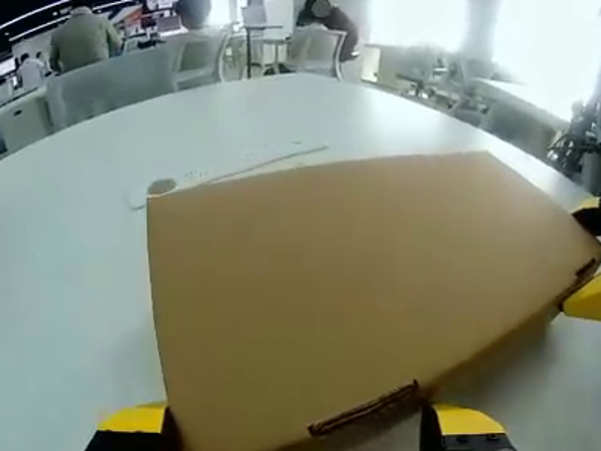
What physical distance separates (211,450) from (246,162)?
39.4cm

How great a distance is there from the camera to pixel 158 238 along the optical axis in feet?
0.502

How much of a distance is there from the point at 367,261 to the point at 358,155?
35.2 cm

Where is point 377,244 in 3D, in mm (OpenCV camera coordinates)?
(38, 9, 154)

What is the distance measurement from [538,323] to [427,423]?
3.92 inches

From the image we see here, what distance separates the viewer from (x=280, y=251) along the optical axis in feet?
0.481

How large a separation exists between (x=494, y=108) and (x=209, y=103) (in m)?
2.034

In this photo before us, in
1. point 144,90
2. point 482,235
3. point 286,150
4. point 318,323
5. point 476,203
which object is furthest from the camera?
point 144,90

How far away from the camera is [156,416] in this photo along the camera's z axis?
8.3 cm

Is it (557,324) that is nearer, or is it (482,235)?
(482,235)

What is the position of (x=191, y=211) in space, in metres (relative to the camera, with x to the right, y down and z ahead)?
(-0.059, -0.009, 0.168)

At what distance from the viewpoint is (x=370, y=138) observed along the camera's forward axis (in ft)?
1.748

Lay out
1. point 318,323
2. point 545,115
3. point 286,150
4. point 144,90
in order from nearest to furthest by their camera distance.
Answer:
point 318,323 < point 286,150 < point 144,90 < point 545,115

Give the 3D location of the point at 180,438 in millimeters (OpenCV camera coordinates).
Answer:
(-38, 66, 80)

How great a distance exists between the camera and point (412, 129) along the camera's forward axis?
60.0 cm

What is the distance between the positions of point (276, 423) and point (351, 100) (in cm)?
77.6

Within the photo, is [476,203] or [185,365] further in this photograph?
[476,203]

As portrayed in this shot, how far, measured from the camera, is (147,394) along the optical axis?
17.2 cm

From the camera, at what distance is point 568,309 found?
143mm

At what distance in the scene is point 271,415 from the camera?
89mm

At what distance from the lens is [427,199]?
0.190 m

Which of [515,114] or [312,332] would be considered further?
[515,114]

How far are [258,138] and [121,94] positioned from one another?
755 mm
